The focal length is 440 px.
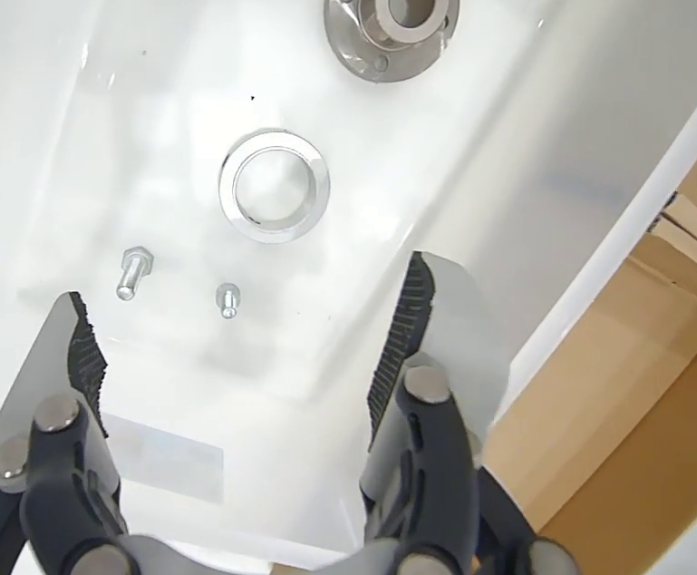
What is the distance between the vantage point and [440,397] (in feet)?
0.287

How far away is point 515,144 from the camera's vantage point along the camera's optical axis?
0.741 ft

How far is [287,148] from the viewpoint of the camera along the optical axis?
18.6cm

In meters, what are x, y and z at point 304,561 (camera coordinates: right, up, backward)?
(-0.019, -0.112, -0.174)

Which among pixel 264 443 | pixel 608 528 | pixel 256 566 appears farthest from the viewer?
pixel 608 528

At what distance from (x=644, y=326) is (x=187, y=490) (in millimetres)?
300

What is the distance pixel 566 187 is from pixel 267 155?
12.1 cm

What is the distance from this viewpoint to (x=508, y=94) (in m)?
0.215

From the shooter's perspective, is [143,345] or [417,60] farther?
[143,345]

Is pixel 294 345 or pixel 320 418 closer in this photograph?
pixel 294 345

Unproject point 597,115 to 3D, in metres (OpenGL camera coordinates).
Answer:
(0.092, 0.064, -0.176)

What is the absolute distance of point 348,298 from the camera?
236mm

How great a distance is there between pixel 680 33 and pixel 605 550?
340 millimetres

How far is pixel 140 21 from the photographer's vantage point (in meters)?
0.159

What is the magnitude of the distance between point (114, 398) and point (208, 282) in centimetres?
8.8

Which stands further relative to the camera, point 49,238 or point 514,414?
point 514,414

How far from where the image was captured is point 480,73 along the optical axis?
20.7 cm

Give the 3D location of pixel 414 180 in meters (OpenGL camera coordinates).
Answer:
(0.029, 0.051, -0.219)

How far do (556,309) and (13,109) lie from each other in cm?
21.9

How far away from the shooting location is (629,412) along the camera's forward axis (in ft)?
1.129

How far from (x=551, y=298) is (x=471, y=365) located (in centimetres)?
7.0

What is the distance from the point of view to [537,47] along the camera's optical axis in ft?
0.687

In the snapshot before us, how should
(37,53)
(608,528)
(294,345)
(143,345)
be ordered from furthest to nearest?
(608,528)
(294,345)
(143,345)
(37,53)
